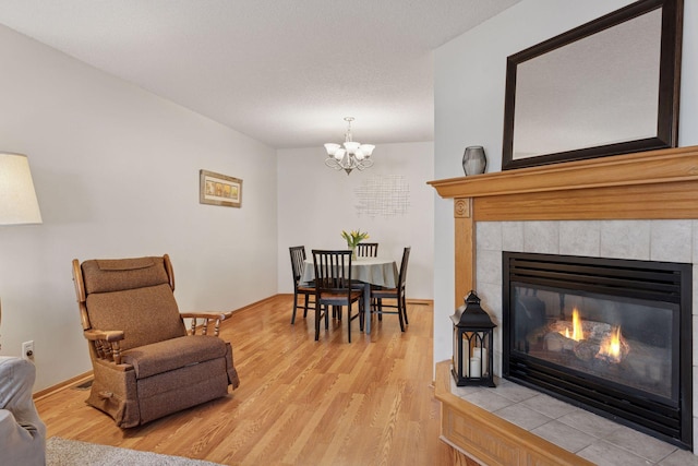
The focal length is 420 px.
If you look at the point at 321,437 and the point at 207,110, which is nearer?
the point at 321,437

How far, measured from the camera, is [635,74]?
5.88ft

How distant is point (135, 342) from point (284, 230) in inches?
167

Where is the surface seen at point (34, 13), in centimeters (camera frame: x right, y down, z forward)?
(-186, -130, 249)

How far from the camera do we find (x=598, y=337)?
2025 mm

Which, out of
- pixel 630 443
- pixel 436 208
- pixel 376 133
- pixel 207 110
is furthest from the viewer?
pixel 376 133

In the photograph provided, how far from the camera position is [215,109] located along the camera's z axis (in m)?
4.58

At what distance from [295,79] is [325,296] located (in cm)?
212

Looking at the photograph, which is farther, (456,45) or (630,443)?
(456,45)

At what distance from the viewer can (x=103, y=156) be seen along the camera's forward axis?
136 inches

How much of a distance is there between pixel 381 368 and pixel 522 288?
152cm

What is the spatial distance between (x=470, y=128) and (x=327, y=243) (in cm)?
424

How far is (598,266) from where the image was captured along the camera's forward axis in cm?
198

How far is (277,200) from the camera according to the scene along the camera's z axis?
22.7 ft

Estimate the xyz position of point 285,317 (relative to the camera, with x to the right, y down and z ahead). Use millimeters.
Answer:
(-813, 1071, 5367)

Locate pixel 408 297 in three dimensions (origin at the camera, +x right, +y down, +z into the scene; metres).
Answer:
(0.90, 0.98, 6.39)

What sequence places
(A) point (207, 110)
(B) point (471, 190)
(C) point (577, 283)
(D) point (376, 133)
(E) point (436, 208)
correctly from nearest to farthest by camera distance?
1. (C) point (577, 283)
2. (B) point (471, 190)
3. (E) point (436, 208)
4. (A) point (207, 110)
5. (D) point (376, 133)

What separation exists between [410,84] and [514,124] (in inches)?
64.4

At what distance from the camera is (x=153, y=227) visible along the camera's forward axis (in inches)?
159

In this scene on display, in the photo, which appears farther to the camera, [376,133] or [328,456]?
[376,133]

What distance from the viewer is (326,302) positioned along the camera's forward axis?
14.1 ft

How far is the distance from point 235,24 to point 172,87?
5.00 feet

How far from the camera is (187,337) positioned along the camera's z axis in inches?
112
